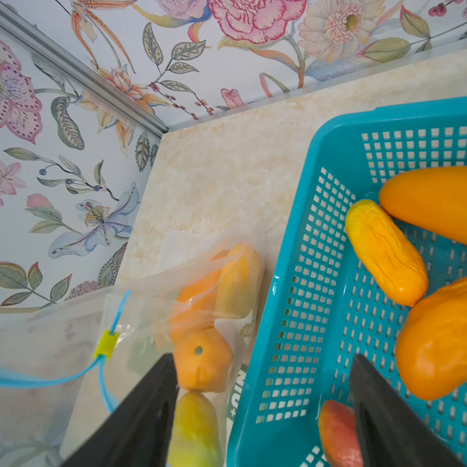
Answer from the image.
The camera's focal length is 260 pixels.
To be level with the yellow mango at pixel column 388, row 255, the gripper must still advance 156 millimetres.
For the fingers to line up with the yellow mango at pixel column 388, row 255, the hand should shift 118 millimetres right.
